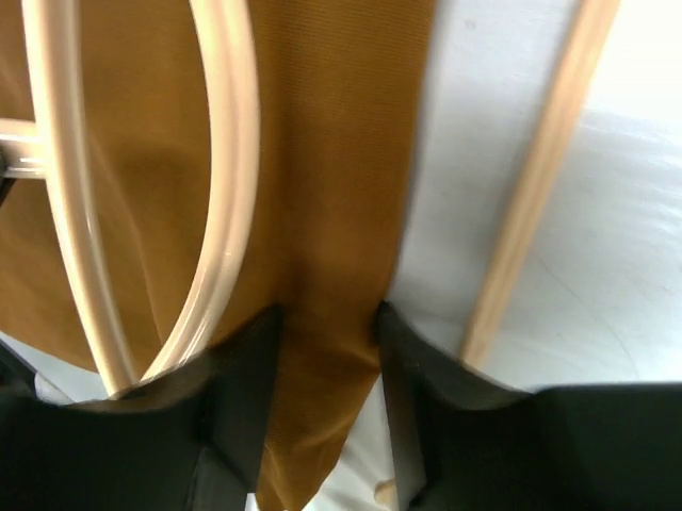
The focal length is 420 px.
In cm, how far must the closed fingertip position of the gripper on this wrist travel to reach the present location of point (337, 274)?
1.8

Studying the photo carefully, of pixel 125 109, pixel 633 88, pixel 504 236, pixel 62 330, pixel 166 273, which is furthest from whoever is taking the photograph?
pixel 62 330

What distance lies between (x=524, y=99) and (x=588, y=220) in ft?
0.115

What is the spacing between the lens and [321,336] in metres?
0.152

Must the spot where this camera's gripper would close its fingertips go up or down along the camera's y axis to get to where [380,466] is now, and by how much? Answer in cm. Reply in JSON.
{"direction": "down", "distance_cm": 6.8}

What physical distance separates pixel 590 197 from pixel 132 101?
0.467ft

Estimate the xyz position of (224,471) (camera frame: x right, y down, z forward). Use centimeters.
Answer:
(-2.2, 4.0, 7.8)

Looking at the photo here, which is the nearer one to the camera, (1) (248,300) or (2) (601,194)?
(2) (601,194)

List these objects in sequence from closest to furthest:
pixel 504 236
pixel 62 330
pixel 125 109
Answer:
pixel 504 236, pixel 125 109, pixel 62 330

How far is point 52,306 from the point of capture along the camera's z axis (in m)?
0.233

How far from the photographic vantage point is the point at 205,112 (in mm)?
132

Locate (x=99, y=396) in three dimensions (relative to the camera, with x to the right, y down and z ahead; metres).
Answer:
(-0.182, 0.104, 0.312)

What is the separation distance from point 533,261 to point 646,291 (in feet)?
0.090

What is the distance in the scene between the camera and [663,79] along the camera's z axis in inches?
3.60

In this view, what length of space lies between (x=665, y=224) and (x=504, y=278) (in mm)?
40

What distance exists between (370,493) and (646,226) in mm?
151

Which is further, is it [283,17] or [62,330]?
[62,330]

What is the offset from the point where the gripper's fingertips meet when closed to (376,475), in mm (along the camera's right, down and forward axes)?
(19, 73, 28)

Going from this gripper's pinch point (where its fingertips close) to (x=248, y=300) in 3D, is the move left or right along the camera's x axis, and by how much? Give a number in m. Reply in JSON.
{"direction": "left", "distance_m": 0.029}

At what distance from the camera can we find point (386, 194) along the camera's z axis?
124 mm

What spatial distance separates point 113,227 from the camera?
174 mm

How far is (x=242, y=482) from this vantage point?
9.1cm

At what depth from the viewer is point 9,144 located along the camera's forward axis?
0.077 m

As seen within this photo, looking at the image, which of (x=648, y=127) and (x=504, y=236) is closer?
(x=648, y=127)

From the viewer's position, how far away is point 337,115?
4.58 inches

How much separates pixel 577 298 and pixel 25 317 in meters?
0.288

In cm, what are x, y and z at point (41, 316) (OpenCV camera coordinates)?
(-17.6, 3.4, 24.2)
